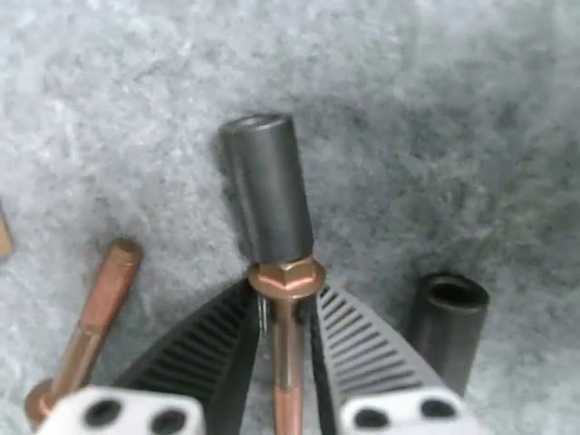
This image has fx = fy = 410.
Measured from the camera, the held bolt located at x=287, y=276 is 9.9 cm away.
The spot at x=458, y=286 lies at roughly 10.2 cm from the camera.
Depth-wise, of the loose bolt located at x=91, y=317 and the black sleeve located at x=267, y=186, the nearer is the black sleeve.
